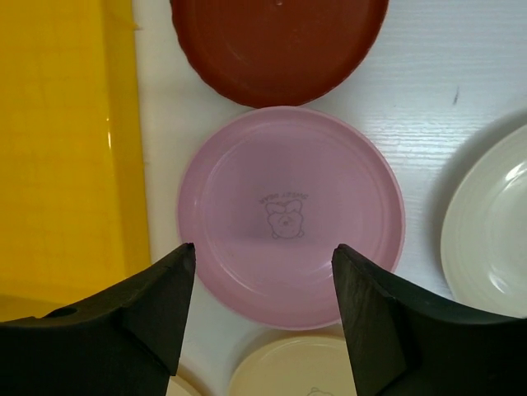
Pretend the robot grabs the yellow plastic bin @ column 74, row 230 and brings it to the cream plate @ column 483, row 241. Does the gripper carry it left or right in the frame?
[A] left [B] right
=> B
right or left: where does the pink plate @ column 288, row 185 have to go to get to the yellow plastic bin @ column 74, row 230?
[A] left [B] right
=> A
To place the cream plate @ column 483, row 241 at the dark red plate @ column 266, row 53, which direction across the image would it travel, left or right?
[A] right [B] left
=> B
Along the gripper's pointing axis, does a displacement of 3.9 in leave the fingertips short of the plane level with the dark red plate @ column 266, row 53?
[A] Yes [B] No
=> A
